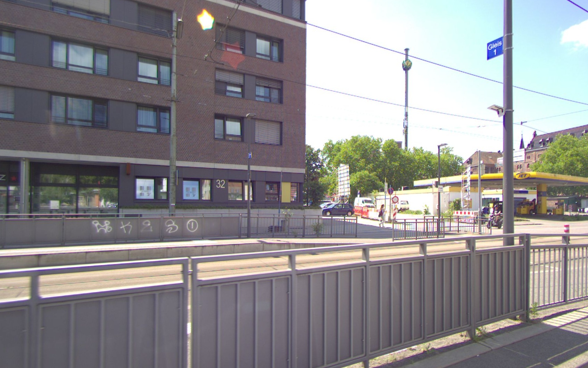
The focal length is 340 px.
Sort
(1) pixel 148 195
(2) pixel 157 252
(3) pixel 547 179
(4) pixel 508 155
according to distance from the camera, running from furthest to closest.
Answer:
(3) pixel 547 179 > (1) pixel 148 195 > (2) pixel 157 252 > (4) pixel 508 155

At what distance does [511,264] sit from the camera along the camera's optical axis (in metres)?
3.68

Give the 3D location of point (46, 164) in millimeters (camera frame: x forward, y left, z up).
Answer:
(20146, 14398, 1103)

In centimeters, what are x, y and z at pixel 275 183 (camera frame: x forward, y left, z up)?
(2479, 133, 5)

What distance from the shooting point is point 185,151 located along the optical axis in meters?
21.8

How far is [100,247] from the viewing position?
360 inches

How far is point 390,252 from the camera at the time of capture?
10.6 meters

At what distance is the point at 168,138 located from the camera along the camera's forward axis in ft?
59.8

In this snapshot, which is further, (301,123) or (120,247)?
(301,123)

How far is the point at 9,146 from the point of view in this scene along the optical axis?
17768 mm

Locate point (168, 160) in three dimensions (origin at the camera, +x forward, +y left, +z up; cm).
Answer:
(2135, 774, 139)

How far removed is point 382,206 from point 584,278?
2440 centimetres

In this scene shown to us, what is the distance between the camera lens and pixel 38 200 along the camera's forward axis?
1998cm

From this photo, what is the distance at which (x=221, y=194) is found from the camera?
22.8 m

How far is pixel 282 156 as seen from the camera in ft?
81.8

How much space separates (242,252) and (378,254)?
164 inches

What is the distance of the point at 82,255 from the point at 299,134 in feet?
60.6

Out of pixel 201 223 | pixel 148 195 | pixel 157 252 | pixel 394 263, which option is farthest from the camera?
pixel 148 195

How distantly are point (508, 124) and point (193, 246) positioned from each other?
8.76 m

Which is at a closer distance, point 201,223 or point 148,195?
point 201,223

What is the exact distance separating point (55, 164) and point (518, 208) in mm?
57619

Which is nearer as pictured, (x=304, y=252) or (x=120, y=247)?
(x=120, y=247)

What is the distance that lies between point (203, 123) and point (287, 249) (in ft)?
45.1
